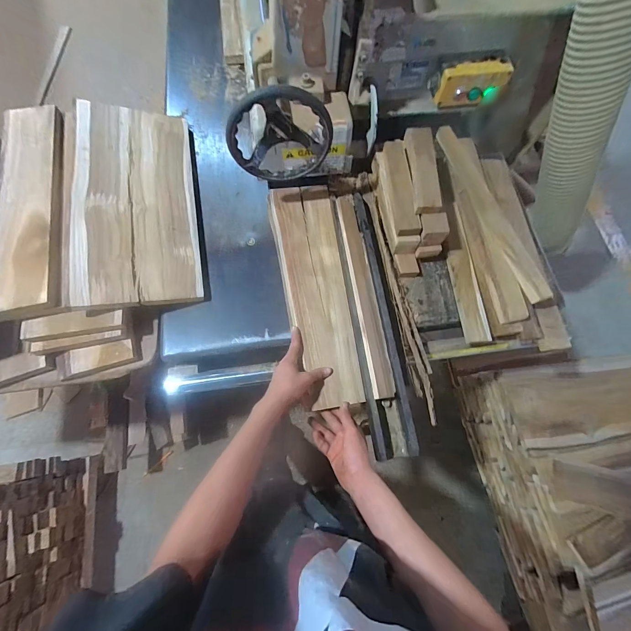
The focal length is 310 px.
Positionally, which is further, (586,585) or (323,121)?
(586,585)

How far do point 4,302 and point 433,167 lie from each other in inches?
34.45

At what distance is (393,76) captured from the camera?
685 mm

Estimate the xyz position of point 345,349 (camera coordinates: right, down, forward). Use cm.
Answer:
(6.3, 7.1, 63.2)

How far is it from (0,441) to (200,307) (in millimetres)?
1414

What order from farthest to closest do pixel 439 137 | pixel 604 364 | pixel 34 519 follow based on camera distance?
pixel 604 364
pixel 34 519
pixel 439 137

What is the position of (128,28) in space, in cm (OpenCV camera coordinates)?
(-59.1, -90.7, 96.6)

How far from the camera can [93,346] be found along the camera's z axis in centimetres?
62.9

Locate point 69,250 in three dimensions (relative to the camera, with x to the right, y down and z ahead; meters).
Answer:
(-0.490, -0.129, 0.609)

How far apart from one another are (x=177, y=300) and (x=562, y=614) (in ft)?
4.508

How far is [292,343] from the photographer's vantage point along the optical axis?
618 mm

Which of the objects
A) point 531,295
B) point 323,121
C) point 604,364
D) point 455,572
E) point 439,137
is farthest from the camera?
point 604,364

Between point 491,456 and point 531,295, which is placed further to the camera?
point 491,456

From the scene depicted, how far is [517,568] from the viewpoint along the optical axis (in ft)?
3.419

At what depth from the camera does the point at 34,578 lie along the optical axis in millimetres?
904

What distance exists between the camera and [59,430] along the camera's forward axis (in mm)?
1388

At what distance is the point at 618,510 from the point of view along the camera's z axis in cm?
85.3

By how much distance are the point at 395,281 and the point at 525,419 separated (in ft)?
2.160

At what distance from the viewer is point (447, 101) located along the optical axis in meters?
0.691

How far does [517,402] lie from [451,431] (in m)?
0.598

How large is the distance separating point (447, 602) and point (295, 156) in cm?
80.4

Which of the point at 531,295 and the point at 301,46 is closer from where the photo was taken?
the point at 301,46

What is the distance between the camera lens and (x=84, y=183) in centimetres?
65.5
